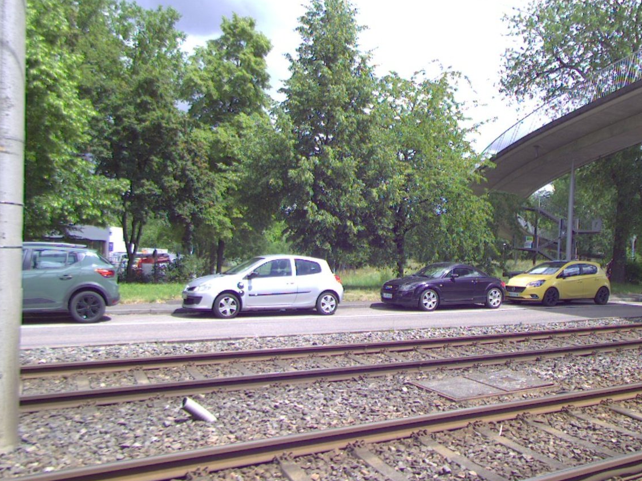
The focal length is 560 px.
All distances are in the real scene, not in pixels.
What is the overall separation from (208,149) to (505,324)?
22859 mm

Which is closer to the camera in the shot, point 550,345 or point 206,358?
point 206,358

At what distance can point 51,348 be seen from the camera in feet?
26.2

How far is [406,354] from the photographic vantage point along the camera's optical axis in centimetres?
865

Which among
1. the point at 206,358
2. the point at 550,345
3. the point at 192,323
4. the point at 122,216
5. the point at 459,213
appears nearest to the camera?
the point at 206,358

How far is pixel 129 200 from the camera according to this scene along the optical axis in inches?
999

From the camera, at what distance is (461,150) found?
22833 mm

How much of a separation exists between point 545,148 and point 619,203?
5.15m

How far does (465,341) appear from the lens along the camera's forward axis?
9.72 m

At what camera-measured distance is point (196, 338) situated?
8776 mm

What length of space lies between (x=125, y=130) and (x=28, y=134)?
46.0ft

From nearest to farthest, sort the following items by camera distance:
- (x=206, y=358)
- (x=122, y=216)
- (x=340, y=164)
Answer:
(x=206, y=358) < (x=340, y=164) < (x=122, y=216)

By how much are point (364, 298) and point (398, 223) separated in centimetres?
481

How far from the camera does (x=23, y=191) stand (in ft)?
47.6

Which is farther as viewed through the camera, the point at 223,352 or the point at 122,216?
the point at 122,216

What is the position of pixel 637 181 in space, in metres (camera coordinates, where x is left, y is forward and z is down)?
(-15.65, 26.62, -2.82)

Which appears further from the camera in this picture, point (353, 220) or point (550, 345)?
point (353, 220)

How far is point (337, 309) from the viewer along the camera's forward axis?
48.4 feet

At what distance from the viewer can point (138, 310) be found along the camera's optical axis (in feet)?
45.9

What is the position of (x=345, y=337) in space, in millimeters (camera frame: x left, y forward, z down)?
(-421, 9416, 1575)

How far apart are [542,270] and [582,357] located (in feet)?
33.6

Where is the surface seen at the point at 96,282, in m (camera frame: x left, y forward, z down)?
(4.58, 11.99, 0.85)

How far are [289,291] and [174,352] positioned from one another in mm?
6299
